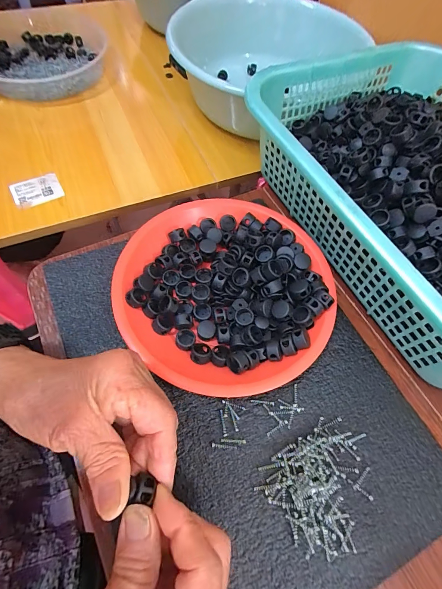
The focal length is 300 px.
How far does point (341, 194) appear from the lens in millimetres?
238

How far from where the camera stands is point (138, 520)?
0.526 ft

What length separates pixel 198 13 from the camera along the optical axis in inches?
19.34

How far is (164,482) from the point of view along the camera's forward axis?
17.2 cm

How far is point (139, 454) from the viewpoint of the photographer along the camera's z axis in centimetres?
18.2

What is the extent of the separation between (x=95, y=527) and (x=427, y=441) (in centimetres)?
26.4

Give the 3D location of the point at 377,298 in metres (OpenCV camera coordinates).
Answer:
(0.142, 0.004, 0.271)

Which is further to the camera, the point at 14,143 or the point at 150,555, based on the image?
the point at 14,143

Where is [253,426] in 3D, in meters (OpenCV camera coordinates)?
(0.026, 0.106, 0.240)

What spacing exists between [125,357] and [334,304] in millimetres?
180

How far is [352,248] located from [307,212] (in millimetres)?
71

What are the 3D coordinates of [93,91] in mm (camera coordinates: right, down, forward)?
(-217, -344, 506)

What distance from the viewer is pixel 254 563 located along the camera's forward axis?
0.201 metres

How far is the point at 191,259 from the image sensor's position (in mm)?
292

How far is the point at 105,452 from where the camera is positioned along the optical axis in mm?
168

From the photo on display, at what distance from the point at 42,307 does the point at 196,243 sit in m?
0.160

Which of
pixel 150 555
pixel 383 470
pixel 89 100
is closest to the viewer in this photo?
pixel 150 555

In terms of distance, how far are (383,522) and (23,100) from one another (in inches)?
27.26

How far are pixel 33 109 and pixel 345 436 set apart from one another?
61.4 cm

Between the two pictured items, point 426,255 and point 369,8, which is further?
point 369,8

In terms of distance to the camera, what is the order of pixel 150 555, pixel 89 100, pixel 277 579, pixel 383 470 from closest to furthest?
pixel 150 555 → pixel 277 579 → pixel 383 470 → pixel 89 100

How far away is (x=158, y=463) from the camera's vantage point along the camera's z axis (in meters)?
0.171

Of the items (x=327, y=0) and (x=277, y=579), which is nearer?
(x=277, y=579)
